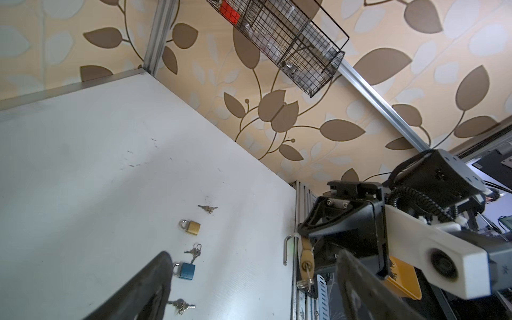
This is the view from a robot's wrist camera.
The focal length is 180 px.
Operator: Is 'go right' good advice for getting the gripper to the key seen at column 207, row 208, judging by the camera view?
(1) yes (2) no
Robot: (2) no
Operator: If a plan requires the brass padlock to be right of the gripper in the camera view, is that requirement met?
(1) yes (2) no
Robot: (2) no
